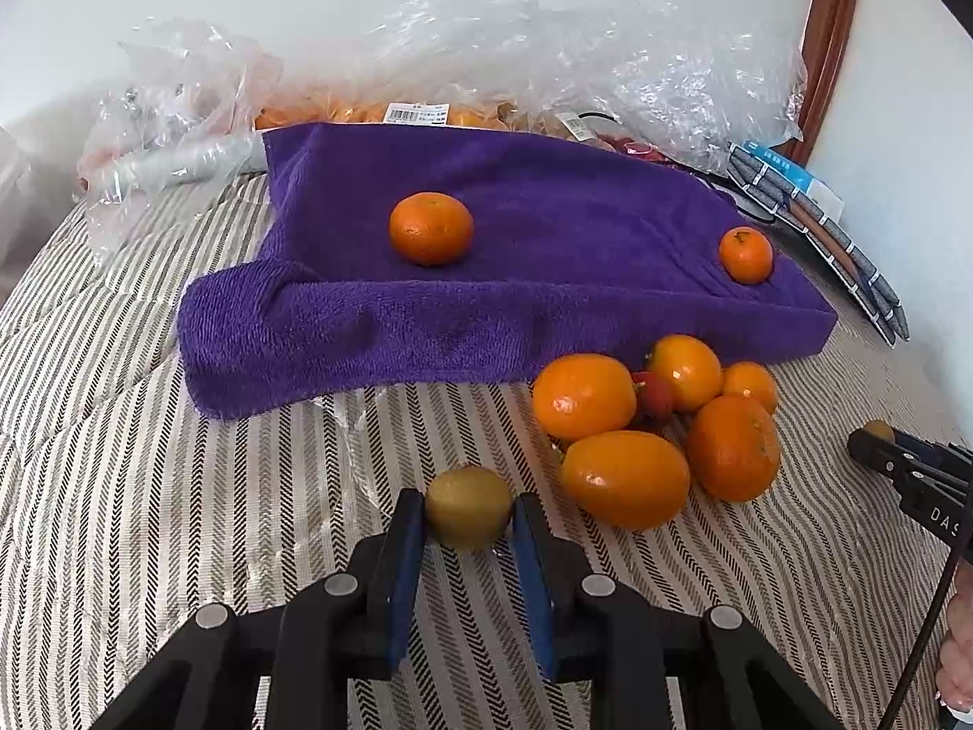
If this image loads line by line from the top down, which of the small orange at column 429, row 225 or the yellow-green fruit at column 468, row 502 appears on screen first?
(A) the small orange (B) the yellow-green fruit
(A) the small orange
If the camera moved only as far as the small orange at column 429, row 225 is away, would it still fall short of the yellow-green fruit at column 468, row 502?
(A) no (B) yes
(A) no
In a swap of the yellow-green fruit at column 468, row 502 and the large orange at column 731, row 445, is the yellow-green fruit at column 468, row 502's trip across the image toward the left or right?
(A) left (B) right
(B) right
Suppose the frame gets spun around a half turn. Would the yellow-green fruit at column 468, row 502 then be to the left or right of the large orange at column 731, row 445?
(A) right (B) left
(A) right
